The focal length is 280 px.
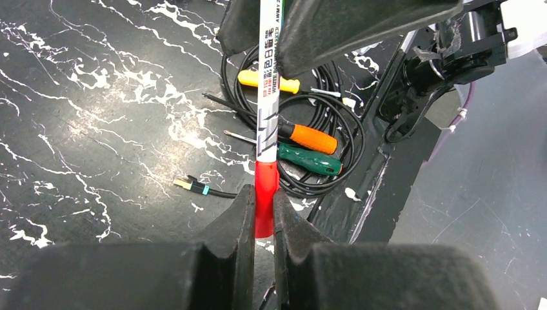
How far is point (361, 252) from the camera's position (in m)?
0.033

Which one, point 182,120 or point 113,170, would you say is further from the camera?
point 182,120

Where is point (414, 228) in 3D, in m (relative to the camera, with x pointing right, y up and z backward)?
(0.219, -0.106, -0.416)

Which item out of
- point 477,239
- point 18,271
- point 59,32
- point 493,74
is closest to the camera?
point 18,271

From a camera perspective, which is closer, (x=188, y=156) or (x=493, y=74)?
(x=188, y=156)

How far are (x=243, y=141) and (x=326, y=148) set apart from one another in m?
0.110

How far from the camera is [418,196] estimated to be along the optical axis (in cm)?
42.6

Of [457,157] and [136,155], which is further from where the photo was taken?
[457,157]

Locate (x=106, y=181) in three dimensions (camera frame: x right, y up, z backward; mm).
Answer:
(-190, -27, -323)

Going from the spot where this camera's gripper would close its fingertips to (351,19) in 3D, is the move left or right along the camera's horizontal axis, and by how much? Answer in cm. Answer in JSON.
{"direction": "right", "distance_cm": 3.4}

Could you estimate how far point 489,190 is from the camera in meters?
0.464

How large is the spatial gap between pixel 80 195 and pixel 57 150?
0.058 m

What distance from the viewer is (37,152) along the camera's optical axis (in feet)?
1.019

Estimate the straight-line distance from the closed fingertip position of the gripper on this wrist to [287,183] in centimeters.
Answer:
22.6

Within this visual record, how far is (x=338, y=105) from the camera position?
16.13 inches

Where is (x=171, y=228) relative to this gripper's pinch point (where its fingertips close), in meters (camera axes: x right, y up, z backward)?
(-0.113, -0.067, -0.183)

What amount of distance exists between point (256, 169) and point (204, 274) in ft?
0.336

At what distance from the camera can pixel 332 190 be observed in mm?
395

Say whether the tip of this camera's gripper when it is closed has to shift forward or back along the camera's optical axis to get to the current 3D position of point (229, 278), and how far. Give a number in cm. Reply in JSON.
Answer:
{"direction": "back", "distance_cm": 9.9}

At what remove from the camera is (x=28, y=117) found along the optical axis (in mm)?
314

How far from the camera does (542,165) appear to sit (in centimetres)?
50.4

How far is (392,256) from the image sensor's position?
0.033 m

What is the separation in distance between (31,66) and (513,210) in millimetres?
738

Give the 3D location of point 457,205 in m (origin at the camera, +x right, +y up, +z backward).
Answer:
(0.304, -0.076, -0.443)

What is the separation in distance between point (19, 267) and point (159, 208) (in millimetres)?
149

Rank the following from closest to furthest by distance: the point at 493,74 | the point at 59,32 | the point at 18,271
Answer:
the point at 18,271 < the point at 59,32 < the point at 493,74

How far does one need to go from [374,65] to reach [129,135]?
14.78 inches
